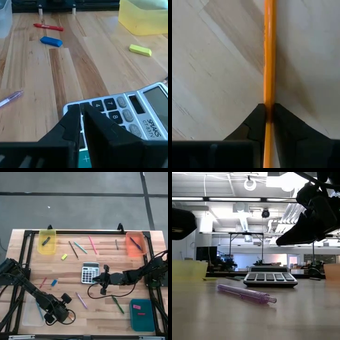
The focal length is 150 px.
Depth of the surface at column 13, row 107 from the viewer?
211 mm

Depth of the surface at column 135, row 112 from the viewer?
200 mm

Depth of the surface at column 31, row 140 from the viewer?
181 mm

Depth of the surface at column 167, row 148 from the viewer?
37 mm

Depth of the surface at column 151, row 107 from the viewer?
203 mm

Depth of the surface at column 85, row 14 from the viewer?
492 mm

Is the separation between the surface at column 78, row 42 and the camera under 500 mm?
yes

